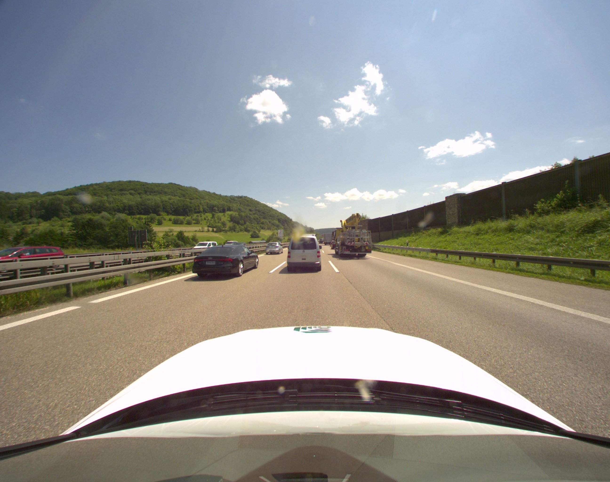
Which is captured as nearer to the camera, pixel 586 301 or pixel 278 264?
pixel 586 301

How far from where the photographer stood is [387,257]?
64.0 ft

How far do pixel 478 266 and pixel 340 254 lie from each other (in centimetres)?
1092

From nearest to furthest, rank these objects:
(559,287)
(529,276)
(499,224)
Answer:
(559,287), (529,276), (499,224)

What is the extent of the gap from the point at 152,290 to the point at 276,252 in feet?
61.6

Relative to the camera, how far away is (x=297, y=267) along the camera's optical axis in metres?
10.9

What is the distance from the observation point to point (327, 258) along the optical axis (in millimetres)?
19733

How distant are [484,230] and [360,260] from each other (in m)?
10.4

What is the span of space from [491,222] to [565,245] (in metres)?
6.68

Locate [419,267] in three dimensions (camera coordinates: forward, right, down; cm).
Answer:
(1210, 582, 146)

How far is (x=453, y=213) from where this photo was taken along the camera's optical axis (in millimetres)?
24487

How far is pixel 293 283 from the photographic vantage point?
8.34m

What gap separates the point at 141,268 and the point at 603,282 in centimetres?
1577

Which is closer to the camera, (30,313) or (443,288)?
(30,313)

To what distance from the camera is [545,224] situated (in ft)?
43.9

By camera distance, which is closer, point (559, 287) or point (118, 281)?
point (559, 287)

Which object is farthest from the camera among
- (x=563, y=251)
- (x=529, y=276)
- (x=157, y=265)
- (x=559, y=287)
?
(x=563, y=251)

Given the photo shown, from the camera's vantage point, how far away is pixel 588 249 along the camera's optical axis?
400 inches

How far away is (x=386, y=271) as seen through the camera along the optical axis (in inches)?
435

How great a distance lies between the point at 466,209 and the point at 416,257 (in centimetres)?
949

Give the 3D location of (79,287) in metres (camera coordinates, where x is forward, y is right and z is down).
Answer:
(7.47, -7.51, 1.53)

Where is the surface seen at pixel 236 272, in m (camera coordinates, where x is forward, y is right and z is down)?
(9.75, -3.10, 1.37)

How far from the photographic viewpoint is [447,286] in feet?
23.7
